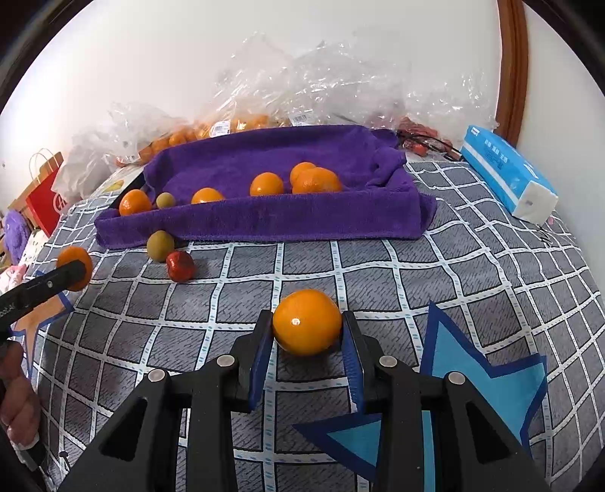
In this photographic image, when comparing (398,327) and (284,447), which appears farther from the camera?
(398,327)

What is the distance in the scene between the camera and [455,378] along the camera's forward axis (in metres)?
0.061

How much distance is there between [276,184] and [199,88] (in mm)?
428

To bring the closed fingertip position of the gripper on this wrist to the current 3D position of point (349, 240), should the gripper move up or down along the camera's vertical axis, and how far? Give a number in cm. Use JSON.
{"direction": "up", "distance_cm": 5.1}

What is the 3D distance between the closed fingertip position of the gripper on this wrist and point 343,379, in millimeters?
38

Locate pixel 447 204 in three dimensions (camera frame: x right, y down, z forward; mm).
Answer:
(140, -54, 198)

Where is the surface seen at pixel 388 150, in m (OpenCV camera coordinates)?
(0.084, -0.111, 0.212)

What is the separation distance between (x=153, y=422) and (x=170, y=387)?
20mm

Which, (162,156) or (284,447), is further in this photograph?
(162,156)

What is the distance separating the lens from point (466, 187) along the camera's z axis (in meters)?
0.228

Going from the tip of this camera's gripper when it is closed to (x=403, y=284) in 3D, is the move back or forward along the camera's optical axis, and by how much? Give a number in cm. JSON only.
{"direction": "forward", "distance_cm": 2.1}

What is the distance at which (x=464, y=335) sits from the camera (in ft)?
0.381

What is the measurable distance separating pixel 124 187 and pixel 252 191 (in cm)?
31.2

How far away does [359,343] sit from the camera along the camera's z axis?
3.49 inches

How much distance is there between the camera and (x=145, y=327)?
0.131 meters

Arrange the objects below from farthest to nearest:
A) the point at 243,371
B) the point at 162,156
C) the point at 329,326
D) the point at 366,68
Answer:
the point at 162,156
the point at 366,68
the point at 329,326
the point at 243,371

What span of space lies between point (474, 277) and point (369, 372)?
12.5 centimetres

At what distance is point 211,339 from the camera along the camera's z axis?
12.9 cm

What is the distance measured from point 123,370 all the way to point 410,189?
9.83 inches

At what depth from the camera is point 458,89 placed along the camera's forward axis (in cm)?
28.7

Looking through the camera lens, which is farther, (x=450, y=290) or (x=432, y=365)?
(x=450, y=290)

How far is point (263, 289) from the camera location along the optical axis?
15.5 cm

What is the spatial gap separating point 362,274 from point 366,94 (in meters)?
0.299

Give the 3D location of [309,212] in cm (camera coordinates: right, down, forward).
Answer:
(0.2, -3.4, 17.4)

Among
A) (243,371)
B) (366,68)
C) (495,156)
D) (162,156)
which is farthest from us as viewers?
(162,156)

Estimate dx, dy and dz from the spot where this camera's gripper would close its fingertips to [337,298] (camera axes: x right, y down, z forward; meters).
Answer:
(0.018, -0.011, 0.016)

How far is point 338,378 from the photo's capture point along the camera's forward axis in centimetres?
10.7
